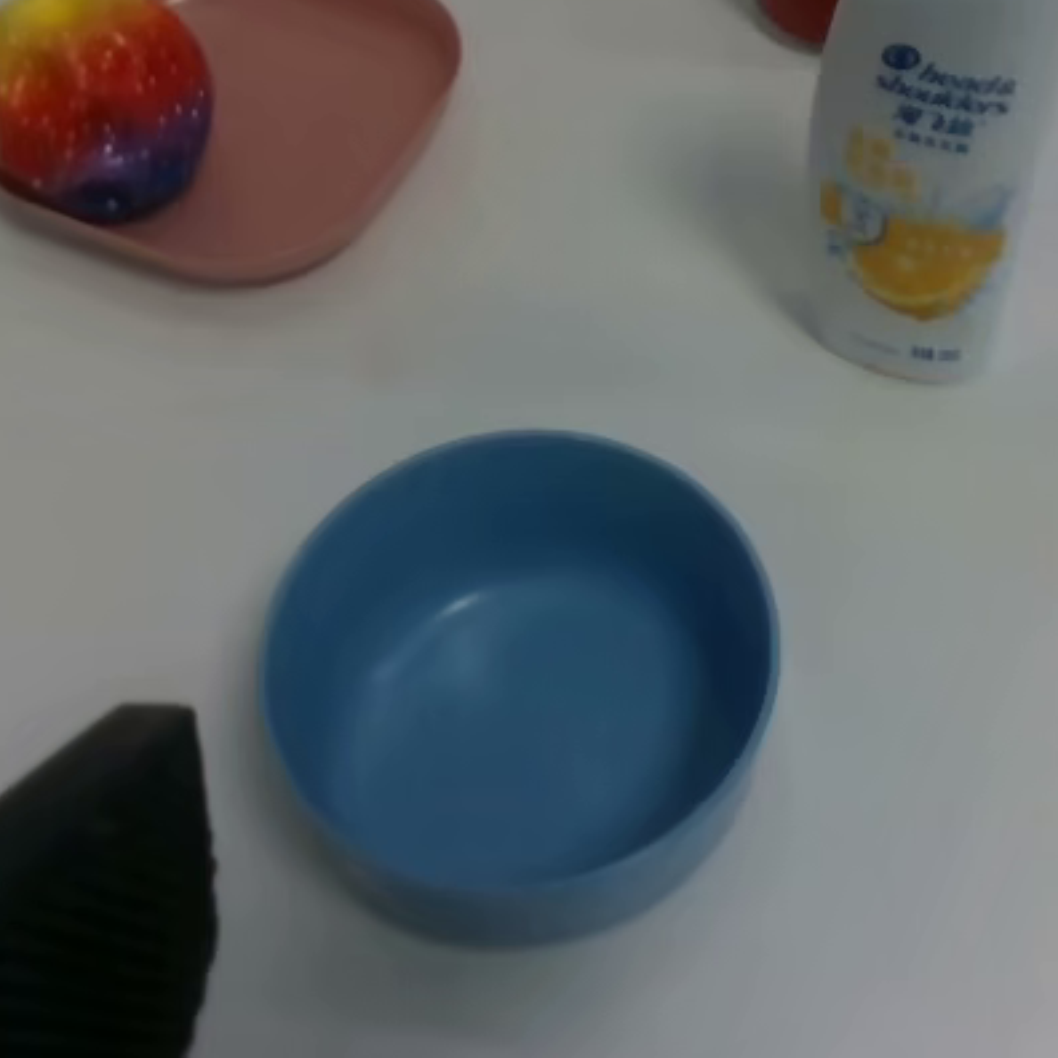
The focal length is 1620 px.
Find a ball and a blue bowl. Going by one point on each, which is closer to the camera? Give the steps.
Ball: pixel (89, 76), depth ~ 45.2 cm
Blue bowl: pixel (516, 682), depth ~ 40.1 cm
Depths: 40.1 < 45.2
Closer: blue bowl
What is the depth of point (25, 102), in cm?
45.1
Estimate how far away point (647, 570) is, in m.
0.406
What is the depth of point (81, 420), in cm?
45.3
